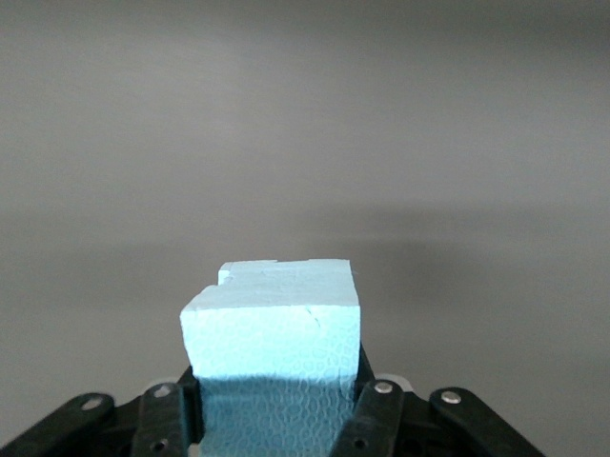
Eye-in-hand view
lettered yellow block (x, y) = lettered yellow block not found
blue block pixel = [276, 353]
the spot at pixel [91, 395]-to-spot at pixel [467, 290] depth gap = 31.4 cm
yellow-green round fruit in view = no
